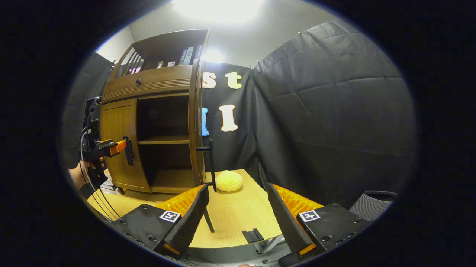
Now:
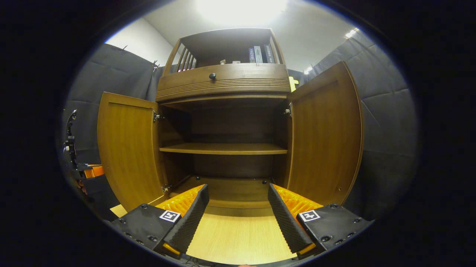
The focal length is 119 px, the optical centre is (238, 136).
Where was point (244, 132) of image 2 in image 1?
[172, 126]
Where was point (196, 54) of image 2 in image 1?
[144, 55]
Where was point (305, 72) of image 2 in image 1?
[252, 67]
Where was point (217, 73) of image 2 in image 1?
[143, 78]
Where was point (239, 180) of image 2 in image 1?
[173, 170]
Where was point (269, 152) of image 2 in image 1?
[174, 142]
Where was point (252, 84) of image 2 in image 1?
[163, 86]
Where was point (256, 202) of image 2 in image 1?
[179, 187]
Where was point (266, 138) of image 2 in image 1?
hidden
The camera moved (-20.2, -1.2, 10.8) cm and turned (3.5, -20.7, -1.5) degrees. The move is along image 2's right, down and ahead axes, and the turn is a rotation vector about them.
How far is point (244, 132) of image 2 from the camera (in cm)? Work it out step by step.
Same point in image 1: (172, 126)
Lens distortion: too large to triangulate
Depth ≈ 73.1 cm
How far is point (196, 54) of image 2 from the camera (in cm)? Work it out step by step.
Same point in image 1: (144, 55)
Lens distortion: too large to triangulate
Depth ≈ 67.0 cm
